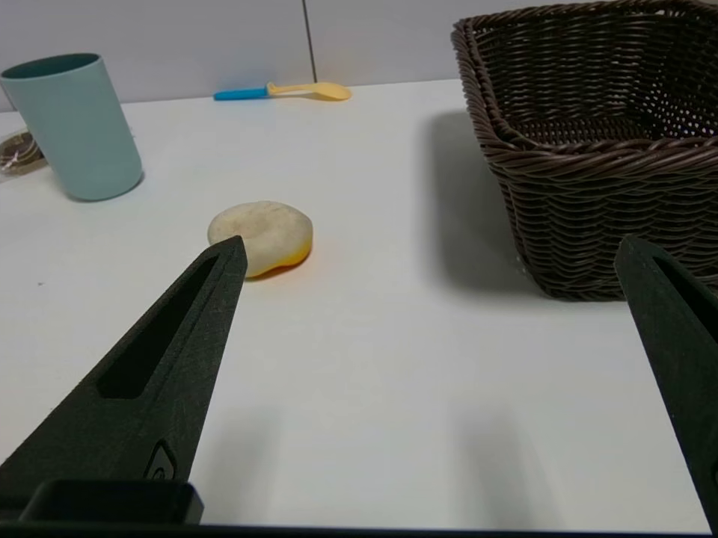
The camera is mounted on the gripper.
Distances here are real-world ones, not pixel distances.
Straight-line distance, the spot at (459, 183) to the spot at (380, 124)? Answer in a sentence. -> The segment joining the spot at (459, 183) and the spot at (380, 124) has a length of 0.155 metres.
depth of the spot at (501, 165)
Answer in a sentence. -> The spot at (501, 165) appears at a camera distance of 0.214 metres.
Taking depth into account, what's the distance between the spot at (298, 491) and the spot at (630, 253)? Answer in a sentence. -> As the crow flies, the spot at (298, 491) to the spot at (630, 253) is 0.160 metres.
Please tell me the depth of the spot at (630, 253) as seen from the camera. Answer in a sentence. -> The distance from the camera to the spot at (630, 253) is 0.116 metres.
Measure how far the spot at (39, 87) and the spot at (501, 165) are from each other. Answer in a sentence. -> The distance of the spot at (39, 87) from the spot at (501, 165) is about 0.341 metres.
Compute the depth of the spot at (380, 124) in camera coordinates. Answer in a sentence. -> The spot at (380, 124) appears at a camera distance of 0.521 metres.
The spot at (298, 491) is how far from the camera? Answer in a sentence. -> From the lens, the spot at (298, 491) is about 0.204 metres away.
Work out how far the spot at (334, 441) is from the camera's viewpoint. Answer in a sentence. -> Looking through the camera, the spot at (334, 441) is about 0.221 metres away.
